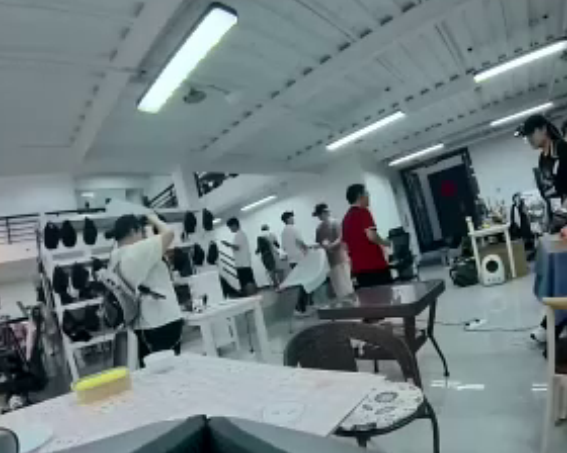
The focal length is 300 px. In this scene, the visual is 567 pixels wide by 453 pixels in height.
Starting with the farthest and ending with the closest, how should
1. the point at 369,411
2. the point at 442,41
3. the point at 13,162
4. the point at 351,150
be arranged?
the point at 351,150 → the point at 442,41 → the point at 13,162 → the point at 369,411

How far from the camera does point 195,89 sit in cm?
257.8

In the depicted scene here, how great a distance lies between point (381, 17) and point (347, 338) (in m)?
2.985

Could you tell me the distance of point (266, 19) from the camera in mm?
2434

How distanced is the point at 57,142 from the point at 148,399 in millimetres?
3634

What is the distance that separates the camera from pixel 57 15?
1.561m

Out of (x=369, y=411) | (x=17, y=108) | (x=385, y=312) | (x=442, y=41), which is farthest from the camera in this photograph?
(x=442, y=41)

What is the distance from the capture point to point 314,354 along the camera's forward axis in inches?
49.61

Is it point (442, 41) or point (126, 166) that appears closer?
point (442, 41)

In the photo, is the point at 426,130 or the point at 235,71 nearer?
the point at 235,71

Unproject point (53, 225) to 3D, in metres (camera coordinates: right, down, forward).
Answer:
(-2.097, -0.064, 2.328)

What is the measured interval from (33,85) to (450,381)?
13.385ft

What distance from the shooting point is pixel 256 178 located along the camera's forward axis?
17.134 feet

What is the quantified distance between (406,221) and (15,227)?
273.31 inches

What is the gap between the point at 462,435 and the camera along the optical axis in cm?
136.2

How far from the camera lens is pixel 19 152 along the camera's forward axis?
2816 millimetres

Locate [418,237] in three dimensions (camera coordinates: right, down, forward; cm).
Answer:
(241.0, 16.1, 552.3)

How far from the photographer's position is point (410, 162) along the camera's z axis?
5.624m

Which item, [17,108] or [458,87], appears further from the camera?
[458,87]

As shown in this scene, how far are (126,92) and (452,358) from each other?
3.771 meters

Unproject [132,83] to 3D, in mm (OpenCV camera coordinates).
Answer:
(-1361, -1415, 2595)

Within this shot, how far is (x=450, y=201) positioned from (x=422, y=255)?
1064mm

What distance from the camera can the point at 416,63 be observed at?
3691 mm
